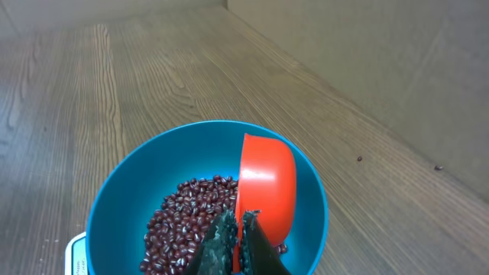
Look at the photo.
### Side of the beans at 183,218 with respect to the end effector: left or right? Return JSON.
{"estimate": "left"}

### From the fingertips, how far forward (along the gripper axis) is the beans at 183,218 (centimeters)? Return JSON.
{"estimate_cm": 9.8}

